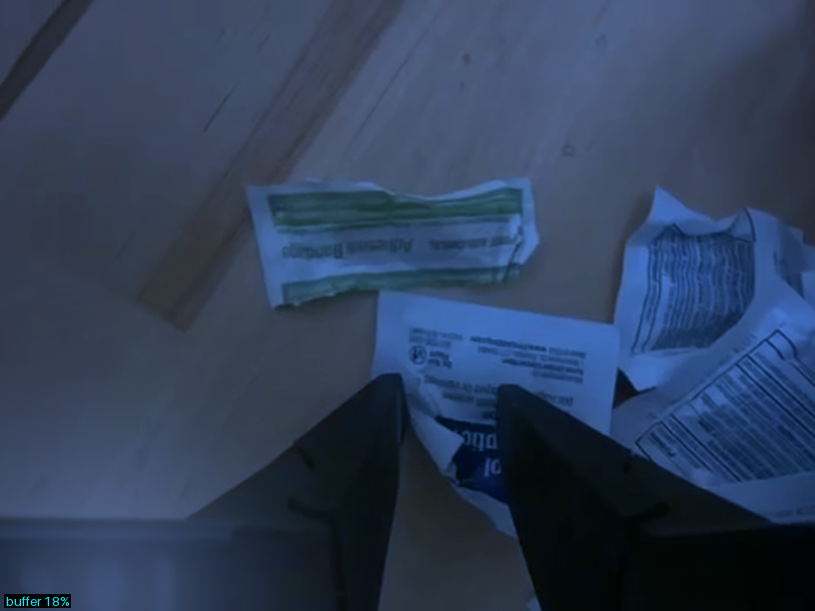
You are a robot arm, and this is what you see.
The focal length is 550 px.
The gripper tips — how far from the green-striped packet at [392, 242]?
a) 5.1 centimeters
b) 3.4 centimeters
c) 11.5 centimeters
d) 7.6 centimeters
b

